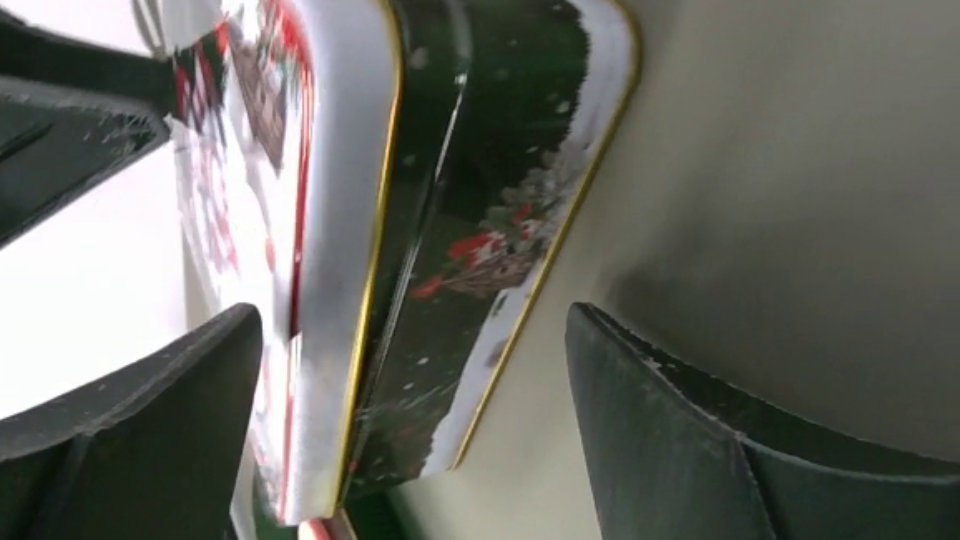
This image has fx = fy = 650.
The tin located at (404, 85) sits 0.06m from the gripper's fingertips.
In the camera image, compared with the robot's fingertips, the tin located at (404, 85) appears higher.
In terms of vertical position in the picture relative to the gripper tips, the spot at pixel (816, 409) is further down.
